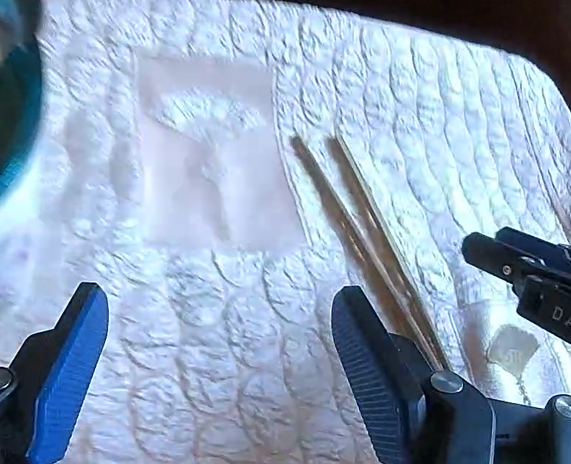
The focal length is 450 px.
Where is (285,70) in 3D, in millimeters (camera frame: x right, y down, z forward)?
(2, -116, 307)

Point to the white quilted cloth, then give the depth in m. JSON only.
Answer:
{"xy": [225, 440], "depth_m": 0.202}

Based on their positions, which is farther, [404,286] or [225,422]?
[404,286]

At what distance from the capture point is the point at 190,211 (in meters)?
0.255

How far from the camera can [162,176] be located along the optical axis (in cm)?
25.9

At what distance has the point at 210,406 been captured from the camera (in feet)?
0.683

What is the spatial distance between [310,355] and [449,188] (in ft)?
0.631

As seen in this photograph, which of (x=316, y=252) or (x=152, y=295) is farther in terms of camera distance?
(x=316, y=252)

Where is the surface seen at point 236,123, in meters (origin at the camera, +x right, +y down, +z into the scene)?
(-0.033, -0.073, 0.295)

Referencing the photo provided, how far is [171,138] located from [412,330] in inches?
7.69

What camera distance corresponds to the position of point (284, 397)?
8.81 inches

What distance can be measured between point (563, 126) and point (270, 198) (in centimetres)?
38.0

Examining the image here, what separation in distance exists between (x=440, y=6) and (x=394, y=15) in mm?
123

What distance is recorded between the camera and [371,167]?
1.080 ft

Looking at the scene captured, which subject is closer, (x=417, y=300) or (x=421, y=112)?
(x=417, y=300)

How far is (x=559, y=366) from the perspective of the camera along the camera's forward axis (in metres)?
0.303

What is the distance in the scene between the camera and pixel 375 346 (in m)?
0.096

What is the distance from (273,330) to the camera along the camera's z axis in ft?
0.786
